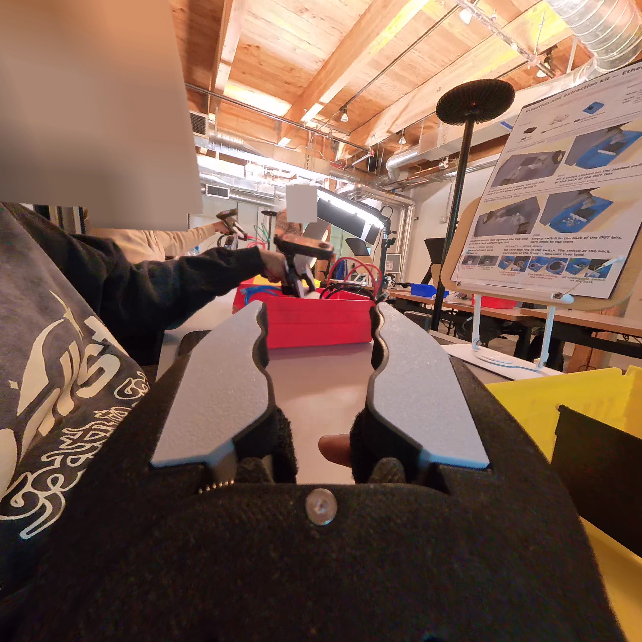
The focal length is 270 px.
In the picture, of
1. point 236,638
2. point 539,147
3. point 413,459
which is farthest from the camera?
point 539,147

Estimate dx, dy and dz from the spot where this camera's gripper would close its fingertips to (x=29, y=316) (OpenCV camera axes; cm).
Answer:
(-23.3, 0.5, 7.1)

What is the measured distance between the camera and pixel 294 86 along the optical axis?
398.0cm

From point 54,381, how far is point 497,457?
0.28m

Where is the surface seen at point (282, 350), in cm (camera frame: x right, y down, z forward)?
(-7.4, 5.7, 51.9)

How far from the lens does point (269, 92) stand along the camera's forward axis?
416.9 centimetres

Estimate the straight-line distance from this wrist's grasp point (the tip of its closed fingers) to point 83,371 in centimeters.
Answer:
27.0

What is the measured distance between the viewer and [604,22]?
1.80 meters

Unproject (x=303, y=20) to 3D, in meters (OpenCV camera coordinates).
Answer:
(-0.193, -3.241, 2.909)

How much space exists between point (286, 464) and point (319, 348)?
0.34 m

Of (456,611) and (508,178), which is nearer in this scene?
(456,611)

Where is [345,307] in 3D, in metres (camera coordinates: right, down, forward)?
(0.051, -0.028, 0.561)

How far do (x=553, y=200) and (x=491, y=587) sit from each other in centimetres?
69.0

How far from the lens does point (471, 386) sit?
8.1 cm

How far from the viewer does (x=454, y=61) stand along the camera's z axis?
3.23 meters

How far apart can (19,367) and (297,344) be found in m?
0.39

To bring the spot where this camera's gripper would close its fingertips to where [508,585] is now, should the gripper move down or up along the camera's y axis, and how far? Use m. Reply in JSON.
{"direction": "down", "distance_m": 0.049}

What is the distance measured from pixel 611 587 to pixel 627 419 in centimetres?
18.7

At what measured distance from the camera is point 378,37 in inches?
101.38

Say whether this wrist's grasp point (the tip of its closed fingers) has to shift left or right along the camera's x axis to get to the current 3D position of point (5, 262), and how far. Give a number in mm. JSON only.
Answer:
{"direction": "left", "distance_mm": 268}

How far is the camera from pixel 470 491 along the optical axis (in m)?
0.06

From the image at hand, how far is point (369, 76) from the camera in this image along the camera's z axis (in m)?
3.61

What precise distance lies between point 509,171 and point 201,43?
4582 millimetres

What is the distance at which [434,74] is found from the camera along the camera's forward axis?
345.7cm

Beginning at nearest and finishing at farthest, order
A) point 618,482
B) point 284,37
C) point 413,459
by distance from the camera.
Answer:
point 413,459 < point 618,482 < point 284,37

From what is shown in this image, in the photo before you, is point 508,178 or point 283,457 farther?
point 508,178

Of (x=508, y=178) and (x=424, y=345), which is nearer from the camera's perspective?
(x=424, y=345)
